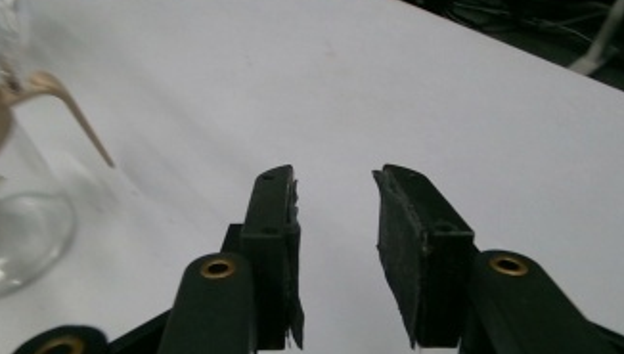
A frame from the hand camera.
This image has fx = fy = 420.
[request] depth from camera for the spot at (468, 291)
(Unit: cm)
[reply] 7.1 cm
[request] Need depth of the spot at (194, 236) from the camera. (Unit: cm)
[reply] 24.2 cm
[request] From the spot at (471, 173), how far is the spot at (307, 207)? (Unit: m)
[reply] 0.112 m
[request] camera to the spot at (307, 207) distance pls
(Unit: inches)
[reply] 10.1 in
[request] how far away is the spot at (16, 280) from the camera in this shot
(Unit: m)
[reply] 0.218 m
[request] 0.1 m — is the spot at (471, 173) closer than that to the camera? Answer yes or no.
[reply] no
